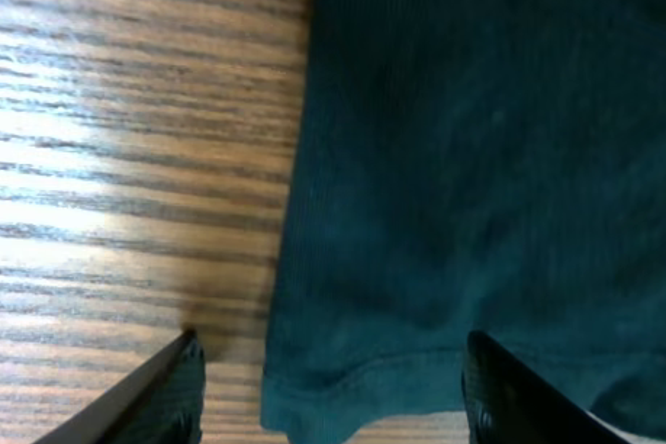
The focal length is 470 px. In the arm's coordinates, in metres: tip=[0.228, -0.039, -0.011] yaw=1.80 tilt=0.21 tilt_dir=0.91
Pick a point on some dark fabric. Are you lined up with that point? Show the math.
Dark fabric: pixel (547, 185)
Going straight down, the gripper lands at: (331, 341)
Offset right in the picture ≈ 0.040 m
Offset up in the picture ≈ 0.035 m
Picture right, in the arm's axes = (cos(yaw), sin(yaw)) = (cos(1.80), sin(1.80)) = (-0.227, 0.974)
Picture up, in the arm's axes = (-sin(yaw), cos(yaw)) = (-0.974, -0.227)
Move = offset right × picture right + offset up × picture up = 0.040 × (-0.227, 0.974) + 0.035 × (-0.974, -0.227) = (-0.043, 0.031) m
Goal = tip + move = (0.228, -0.039) + (-0.043, 0.031) = (0.185, -0.008) m
Length of the move = √((-0.043)² + 0.031²) = 0.053 m
Lined up (within 0.02 m)? 0.053 ≥ 0.02, so no
